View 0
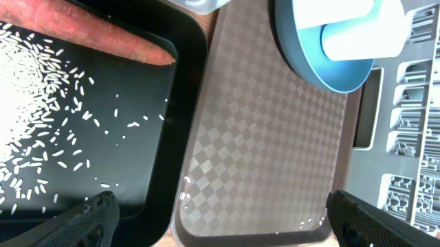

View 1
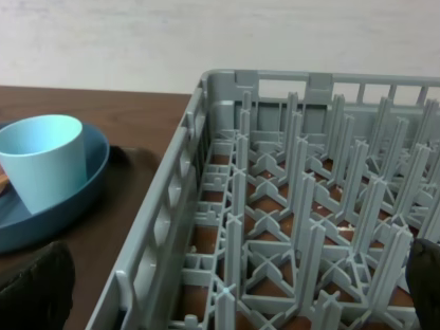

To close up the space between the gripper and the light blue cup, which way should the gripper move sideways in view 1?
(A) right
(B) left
(B)
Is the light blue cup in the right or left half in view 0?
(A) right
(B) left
(A)
